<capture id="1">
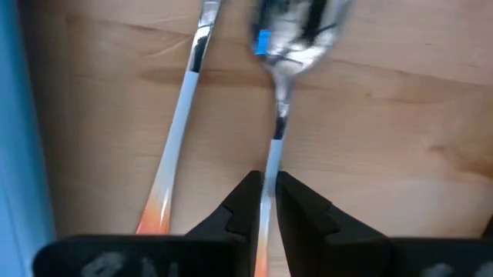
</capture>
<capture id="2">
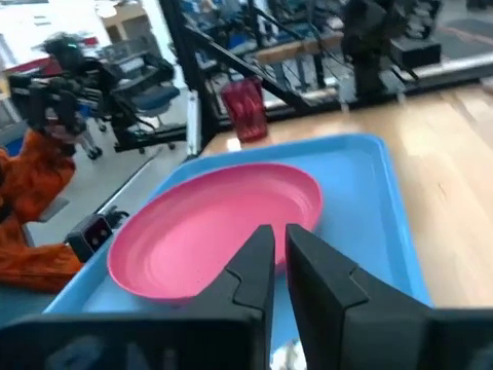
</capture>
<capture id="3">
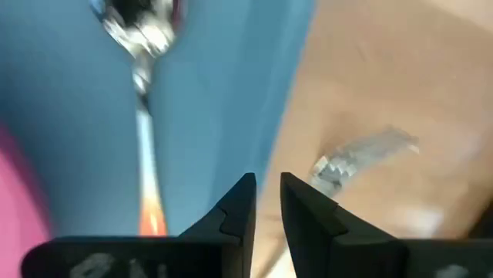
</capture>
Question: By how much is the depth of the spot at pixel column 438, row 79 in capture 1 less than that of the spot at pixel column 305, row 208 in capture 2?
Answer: 28 cm.

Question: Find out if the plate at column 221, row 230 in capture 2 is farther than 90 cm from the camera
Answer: No.

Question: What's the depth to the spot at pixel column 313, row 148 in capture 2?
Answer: 54 cm.

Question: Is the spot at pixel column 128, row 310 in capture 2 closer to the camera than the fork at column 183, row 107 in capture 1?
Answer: No.

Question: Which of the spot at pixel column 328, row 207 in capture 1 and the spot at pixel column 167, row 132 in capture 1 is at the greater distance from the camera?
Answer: The spot at pixel column 167, row 132 in capture 1.

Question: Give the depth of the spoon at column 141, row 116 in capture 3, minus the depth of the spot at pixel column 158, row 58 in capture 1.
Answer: 3 cm.

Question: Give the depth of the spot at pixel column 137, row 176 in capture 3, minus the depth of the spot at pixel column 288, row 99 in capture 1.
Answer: 3 cm.

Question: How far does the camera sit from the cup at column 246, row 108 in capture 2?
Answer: 69 cm.

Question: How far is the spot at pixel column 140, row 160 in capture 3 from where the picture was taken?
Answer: 13 cm.

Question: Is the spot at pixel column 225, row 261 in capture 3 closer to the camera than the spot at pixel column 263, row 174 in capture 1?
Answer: Yes.

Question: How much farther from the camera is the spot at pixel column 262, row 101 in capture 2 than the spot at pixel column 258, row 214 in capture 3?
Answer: 53 cm.

